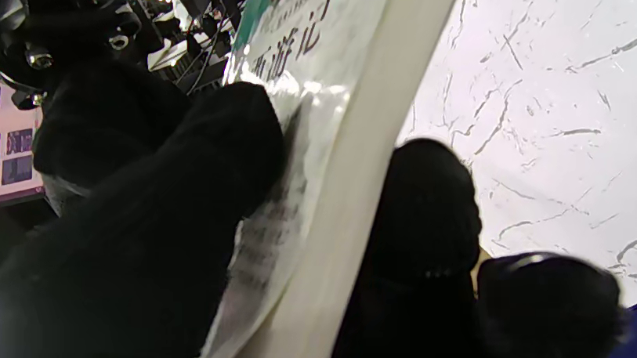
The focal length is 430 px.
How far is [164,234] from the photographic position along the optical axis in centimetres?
6.6

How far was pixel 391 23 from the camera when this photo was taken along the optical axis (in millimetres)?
78

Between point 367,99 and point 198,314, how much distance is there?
45mm

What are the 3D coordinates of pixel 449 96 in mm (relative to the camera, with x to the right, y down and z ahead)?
(152, -94, 498)

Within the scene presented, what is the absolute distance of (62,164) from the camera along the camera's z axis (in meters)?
0.167

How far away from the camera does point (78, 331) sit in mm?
56

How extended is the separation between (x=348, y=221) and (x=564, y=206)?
350mm

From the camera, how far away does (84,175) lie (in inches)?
6.54

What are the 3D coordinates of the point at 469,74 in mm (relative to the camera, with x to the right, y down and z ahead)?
(151, -103, 429)

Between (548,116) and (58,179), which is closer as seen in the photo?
(58,179)

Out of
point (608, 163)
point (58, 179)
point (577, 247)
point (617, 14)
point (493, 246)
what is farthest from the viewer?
point (493, 246)

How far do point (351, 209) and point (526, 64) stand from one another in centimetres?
31.6

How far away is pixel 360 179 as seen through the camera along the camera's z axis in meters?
0.072

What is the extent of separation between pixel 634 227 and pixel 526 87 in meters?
0.134

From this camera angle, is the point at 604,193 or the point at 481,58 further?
the point at 481,58

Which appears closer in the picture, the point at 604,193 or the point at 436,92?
the point at 604,193

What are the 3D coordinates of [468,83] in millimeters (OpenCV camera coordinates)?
(153, -96, 438)

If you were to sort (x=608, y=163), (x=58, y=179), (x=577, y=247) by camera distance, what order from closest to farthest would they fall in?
(x=58, y=179)
(x=608, y=163)
(x=577, y=247)

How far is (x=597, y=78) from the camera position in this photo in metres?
0.266

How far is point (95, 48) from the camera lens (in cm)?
20.9

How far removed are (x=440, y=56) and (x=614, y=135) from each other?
24.3cm

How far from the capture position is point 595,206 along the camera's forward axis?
31.4 centimetres
